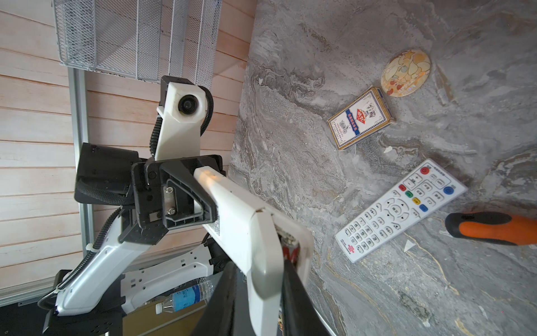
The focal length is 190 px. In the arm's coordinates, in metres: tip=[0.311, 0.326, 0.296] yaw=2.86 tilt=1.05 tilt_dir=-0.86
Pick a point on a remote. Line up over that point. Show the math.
Remote: at (398, 210)
Going straight down, the gripper lands at: (254, 272)
Offset right in the picture ≈ -0.021 m (measured parallel to the ground, though from here the point appears right of the landing spot)
Offset up in the picture ≈ -0.005 m (measured parallel to the ground, though from here the point appears above the landing spot)
Picture right, in the arm's axes = (cos(yaw), sin(yaw)) = (cos(2.86), sin(2.86)) = (-0.961, 0.278)
Picture up, in the arm's axes = (-sin(yaw), cos(yaw)) = (-0.278, -0.961)
Move = offset right · picture right + offset up · picture up = -0.021 · (-0.961, 0.278) + (-0.005) · (-0.278, -0.961) = (0.022, -0.001) m
Goal = tip + move = (0.311, 0.326) + (0.022, -0.001) = (0.333, 0.325) m
Length of the move = √(0.022² + (-0.001)²) = 0.022 m
Lined up to begin with (within 0.02 m)? 0.022 ≥ 0.02, so no
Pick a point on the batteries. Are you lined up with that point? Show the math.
Batteries: at (290, 251)
Going straight down, the gripper lands at: (254, 272)
Offset right in the picture ≈ 0.009 m
Offset up in the picture ≈ 0.009 m
Picture right, in the arm's axes = (cos(yaw), sin(yaw)) = (cos(2.86), sin(2.86)) = (-0.961, 0.278)
Picture up, in the arm's axes = (-sin(yaw), cos(yaw)) = (-0.278, -0.961)
Move = offset right · picture right + offset up · picture up = 0.009 · (-0.961, 0.278) + 0.009 · (-0.278, -0.961) = (-0.011, -0.006) m
Goal = tip + move = (0.311, 0.326) + (-0.011, -0.006) = (0.300, 0.320) m
Length of the move = √((-0.011)² + (-0.006)²) = 0.013 m
Lined up (within 0.02 m)? 0.013 < 0.02, so yes
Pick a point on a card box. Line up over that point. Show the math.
Card box: at (360, 119)
Going straight down, the gripper lands at: (254, 272)
Offset right in the picture ≈ -0.072 m (measured parallel to the ground, though from here the point appears right of the landing spot)
Offset up in the picture ≈ 0.125 m
Picture right, in the arm's axes = (cos(yaw), sin(yaw)) = (cos(2.86), sin(2.86)) = (-0.961, 0.278)
Picture up, in the arm's axes = (-sin(yaw), cos(yaw)) = (-0.278, -0.961)
Move = offset right · picture right + offset up · picture up = -0.072 · (-0.961, 0.278) + 0.125 · (-0.278, -0.961) = (0.034, -0.140) m
Goal = tip + move = (0.311, 0.326) + (0.034, -0.140) = (0.345, 0.186) m
Length of the move = √(0.034² + (-0.140)²) = 0.144 m
Lined up to begin with (within 0.02 m)? 0.144 ≥ 0.02, so no
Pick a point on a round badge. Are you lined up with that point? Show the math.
Round badge: at (405, 71)
Going straight down, the gripper lands at: (254, 272)
Offset right in the picture ≈ -0.014 m (measured parallel to the ground, though from here the point appears right of the landing spot)
Offset up in the picture ≈ 0.178 m
Picture right, in the arm's axes = (cos(yaw), sin(yaw)) = (cos(2.86), sin(2.86)) = (-0.961, 0.278)
Picture up, in the arm's axes = (-sin(yaw), cos(yaw)) = (-0.278, -0.961)
Move = offset right · picture right + offset up · picture up = -0.014 · (-0.961, 0.278) + 0.178 · (-0.278, -0.961) = (-0.036, -0.175) m
Goal = tip + move = (0.311, 0.326) + (-0.036, -0.175) = (0.275, 0.151) m
Length of the move = √((-0.036)² + (-0.175)²) = 0.179 m
Lined up (within 0.02 m)? 0.179 ≥ 0.02, so no
